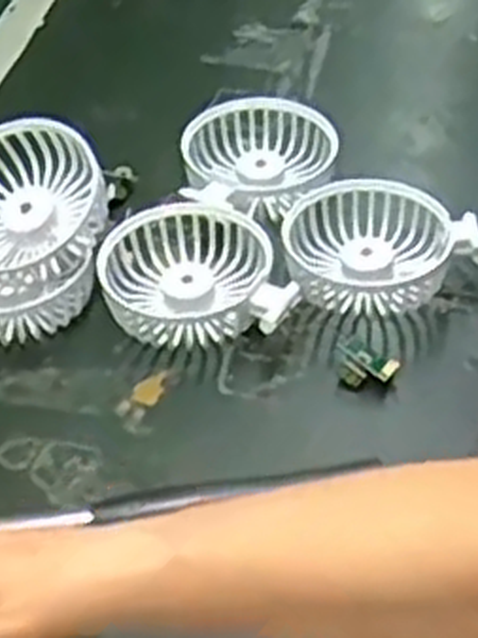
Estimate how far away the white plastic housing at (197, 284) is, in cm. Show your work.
Edge pixels: (96, 271), (272, 271)
Actual size ~ 9.3 cm
Size in pixels = 272 - 96 = 176 px
Focal length ~ 1110 px
Depth = focal length * actual size / size in pixels = 1110 * 9.3 / 176 = 58.7 cm
